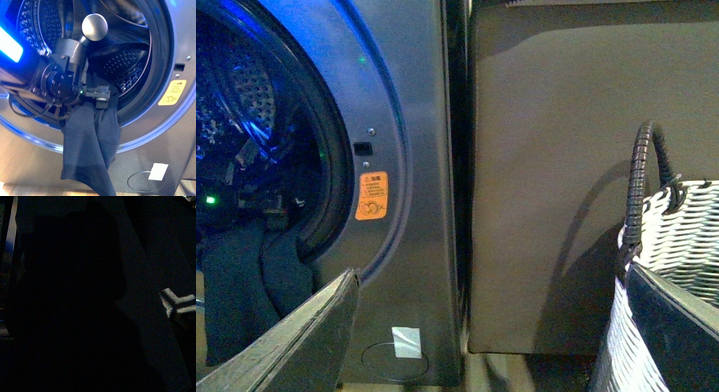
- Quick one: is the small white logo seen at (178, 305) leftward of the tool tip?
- nope
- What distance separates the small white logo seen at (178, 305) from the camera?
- Close to 0.087 m.
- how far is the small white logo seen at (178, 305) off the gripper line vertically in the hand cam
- 0.019 m up in the wrist view.
